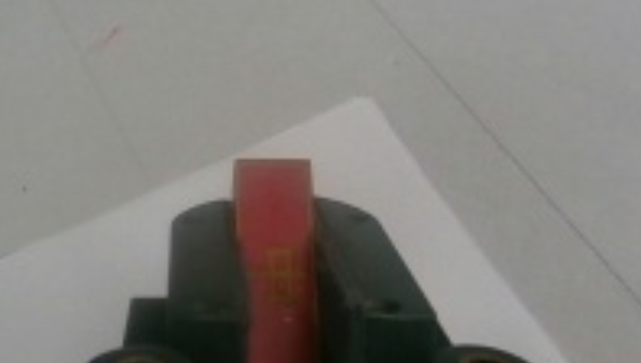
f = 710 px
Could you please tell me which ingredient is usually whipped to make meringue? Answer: Egg whites, with sugar
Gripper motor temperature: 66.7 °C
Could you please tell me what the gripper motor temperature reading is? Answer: The gripper motor temperature reads 66.7 °C.
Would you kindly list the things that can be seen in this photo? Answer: Red block, dark gripper, white sheet, grey surface
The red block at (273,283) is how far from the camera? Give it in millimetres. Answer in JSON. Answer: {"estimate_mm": 93}
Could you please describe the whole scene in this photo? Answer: A red block with a faint yellowish marking is at the bottom of the view, between the dark parts of what looks like a gripper. Beneath them is a plain white sheet, which lies on a pale grey surface with thin lines running across it. The picture is a little blurry.
